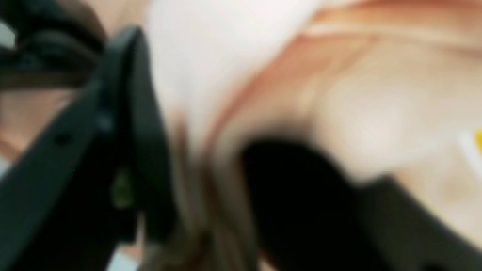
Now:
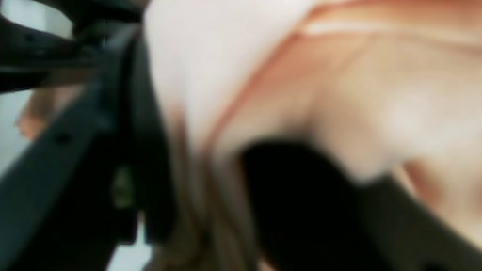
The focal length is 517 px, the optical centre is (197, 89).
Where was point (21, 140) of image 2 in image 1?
out of view
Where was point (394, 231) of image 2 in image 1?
on the gripper
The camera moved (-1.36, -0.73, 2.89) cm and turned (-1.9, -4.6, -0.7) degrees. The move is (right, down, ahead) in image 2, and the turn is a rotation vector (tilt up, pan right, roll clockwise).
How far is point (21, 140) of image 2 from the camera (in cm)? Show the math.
Same point in image 1: out of view, so can't triangulate
Depth ≈ 28.4 cm
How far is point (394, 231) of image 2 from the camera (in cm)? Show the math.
Same point in image 1: it moves with the camera, so can't triangulate
Depth ≈ 6.5 cm
